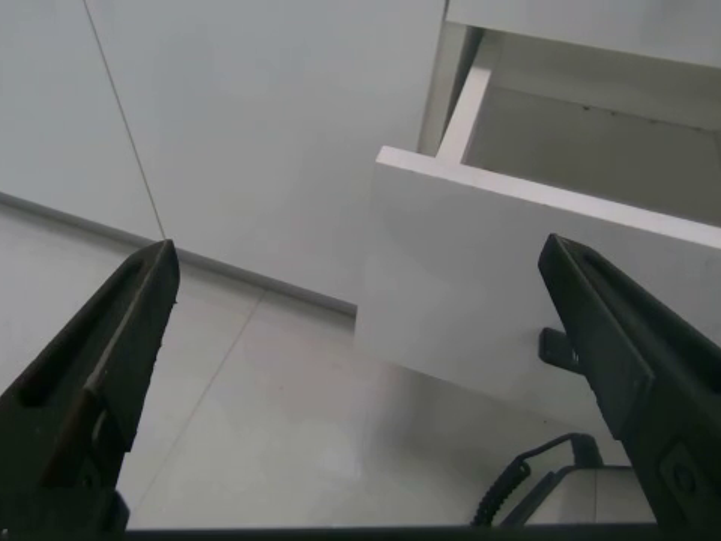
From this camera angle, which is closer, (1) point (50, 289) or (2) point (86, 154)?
(2) point (86, 154)

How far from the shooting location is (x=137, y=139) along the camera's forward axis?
65.5 cm

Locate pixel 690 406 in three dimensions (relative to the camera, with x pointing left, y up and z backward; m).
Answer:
(-0.053, -0.022, -0.081)

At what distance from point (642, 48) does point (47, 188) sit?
0.875m

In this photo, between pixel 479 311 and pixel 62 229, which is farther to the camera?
pixel 62 229

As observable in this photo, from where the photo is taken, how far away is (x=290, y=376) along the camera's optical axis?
811mm

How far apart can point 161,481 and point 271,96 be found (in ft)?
1.845

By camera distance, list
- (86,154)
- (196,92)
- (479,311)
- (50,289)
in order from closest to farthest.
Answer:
(479,311) → (196,92) → (86,154) → (50,289)

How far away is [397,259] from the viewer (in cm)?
34.3

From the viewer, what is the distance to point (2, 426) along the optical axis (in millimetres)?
70

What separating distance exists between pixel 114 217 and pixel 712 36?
815 mm

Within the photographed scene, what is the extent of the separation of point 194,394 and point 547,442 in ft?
1.832

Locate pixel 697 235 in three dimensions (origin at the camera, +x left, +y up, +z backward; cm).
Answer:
(-17.6, 1.8, -26.8)

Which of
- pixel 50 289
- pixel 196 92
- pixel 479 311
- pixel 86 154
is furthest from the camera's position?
pixel 50 289

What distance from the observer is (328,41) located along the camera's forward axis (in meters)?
0.476

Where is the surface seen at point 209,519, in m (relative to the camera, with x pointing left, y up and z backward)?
(0.213, -0.351, -0.666)

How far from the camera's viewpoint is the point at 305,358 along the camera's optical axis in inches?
32.73

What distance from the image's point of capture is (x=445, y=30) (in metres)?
0.442

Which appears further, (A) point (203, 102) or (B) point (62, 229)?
(B) point (62, 229)

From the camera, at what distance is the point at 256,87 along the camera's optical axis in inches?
21.19

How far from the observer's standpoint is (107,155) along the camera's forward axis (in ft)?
2.301

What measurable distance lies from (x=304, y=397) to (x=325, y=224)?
0.298m

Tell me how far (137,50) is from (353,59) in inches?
10.34
